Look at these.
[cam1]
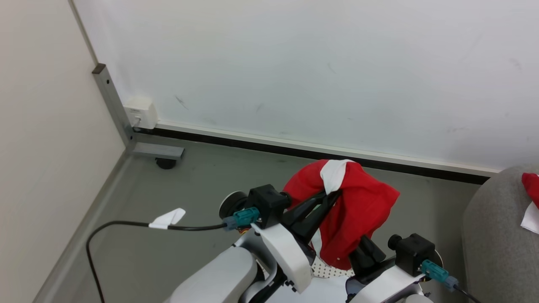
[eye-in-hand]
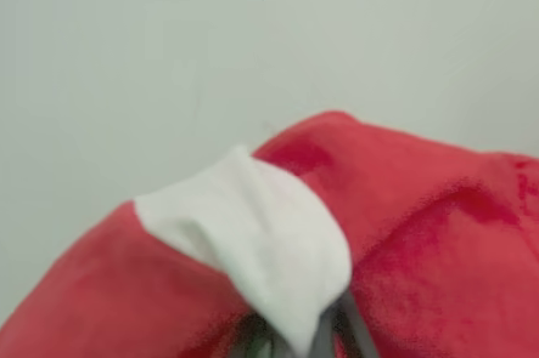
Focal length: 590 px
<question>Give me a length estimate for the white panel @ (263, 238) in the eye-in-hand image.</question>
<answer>3.3 centimetres</answer>
